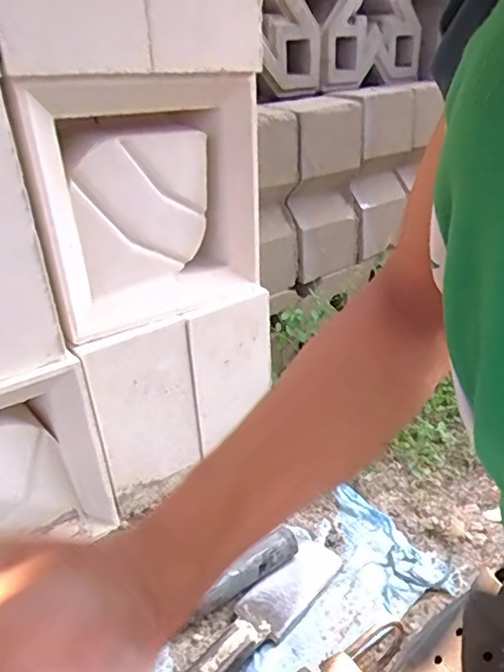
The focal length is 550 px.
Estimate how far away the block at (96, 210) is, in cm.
47.4
